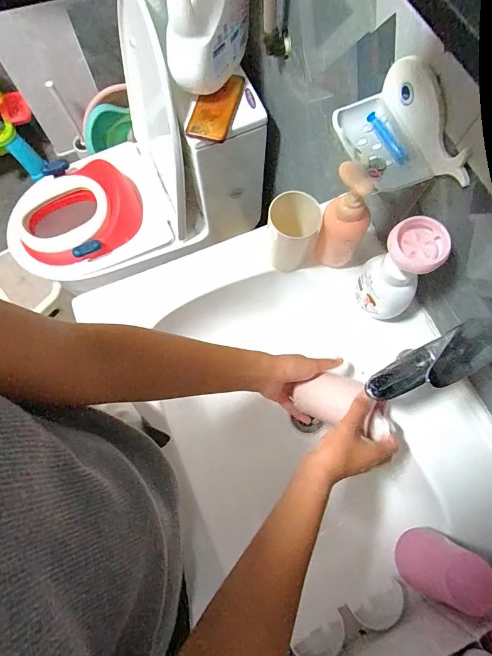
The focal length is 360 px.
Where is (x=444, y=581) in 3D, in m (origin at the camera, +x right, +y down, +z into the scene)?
(0.209, 0.267, 0.379)

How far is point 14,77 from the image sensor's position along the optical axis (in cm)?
119.3

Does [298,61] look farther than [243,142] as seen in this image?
No

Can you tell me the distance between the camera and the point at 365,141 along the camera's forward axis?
44.6 cm

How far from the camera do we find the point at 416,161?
420mm

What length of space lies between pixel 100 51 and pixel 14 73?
0.939 feet

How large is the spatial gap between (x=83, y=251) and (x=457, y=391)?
859 mm

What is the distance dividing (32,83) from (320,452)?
1494 mm

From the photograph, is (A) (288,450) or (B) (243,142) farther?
(B) (243,142)

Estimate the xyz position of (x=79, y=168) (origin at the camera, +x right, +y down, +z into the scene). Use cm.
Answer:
(-45.2, -43.4, 97.9)

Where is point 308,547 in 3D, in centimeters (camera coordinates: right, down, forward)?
(6.1, 21.3, 35.0)

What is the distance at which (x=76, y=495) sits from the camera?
10.28 inches

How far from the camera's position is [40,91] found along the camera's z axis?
48.87 inches

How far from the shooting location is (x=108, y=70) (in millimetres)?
1312

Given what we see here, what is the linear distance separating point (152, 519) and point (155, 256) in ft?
2.503

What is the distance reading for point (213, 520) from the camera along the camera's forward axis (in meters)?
0.567

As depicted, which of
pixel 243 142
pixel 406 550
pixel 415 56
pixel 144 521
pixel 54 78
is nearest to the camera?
pixel 144 521

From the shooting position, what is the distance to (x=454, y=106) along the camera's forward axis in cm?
36.6

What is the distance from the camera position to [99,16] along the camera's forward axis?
1081 mm

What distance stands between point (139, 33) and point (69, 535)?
0.944m

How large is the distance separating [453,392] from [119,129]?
4.536ft

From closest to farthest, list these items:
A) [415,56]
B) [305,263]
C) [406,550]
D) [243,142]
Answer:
[415,56]
[406,550]
[305,263]
[243,142]

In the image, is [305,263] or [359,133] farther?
[305,263]
